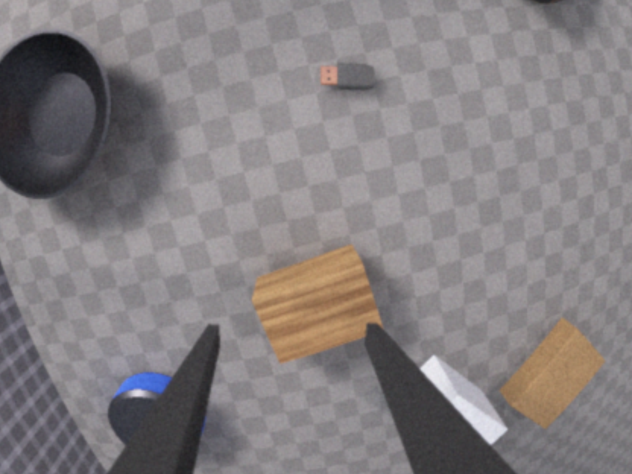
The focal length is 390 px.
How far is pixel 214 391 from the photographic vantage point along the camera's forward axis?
0.314 metres

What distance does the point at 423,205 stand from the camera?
0.933 ft

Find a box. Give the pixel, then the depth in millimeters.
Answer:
(553,374), 304 millimeters

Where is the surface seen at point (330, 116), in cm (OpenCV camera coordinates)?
(1.1, -8.4, 26.4)

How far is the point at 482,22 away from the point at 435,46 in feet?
0.160

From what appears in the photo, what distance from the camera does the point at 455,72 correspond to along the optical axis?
0.856ft

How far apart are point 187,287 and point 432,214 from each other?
0.641 ft

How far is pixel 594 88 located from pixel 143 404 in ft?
1.546

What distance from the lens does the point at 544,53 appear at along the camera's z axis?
0.260 metres

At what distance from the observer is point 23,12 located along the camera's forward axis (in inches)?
8.71

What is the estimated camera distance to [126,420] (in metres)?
0.279

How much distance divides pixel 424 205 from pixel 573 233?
15.4cm

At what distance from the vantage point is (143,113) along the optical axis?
0.254 meters

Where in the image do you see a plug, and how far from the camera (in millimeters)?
(348, 76), 250 millimeters

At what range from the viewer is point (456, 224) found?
0.290m

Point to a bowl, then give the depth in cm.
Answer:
[44,113], 24.2 cm

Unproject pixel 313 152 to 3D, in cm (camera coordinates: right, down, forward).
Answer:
(-0.1, -5.9, 27.0)

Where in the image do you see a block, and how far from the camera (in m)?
[315, 304], 0.250 m
